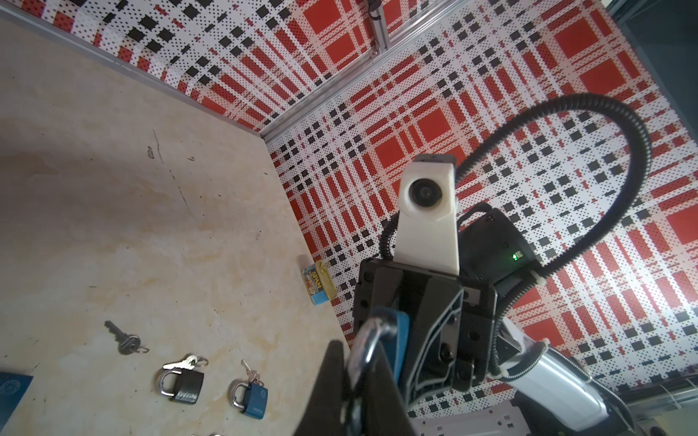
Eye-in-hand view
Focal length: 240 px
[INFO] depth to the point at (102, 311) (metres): 0.268
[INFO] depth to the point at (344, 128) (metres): 0.773
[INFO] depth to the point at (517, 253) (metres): 0.219
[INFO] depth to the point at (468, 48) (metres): 0.672
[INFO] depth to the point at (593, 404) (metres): 0.308
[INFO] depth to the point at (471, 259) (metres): 0.234
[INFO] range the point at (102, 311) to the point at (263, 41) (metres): 0.550
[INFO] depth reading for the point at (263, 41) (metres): 0.553
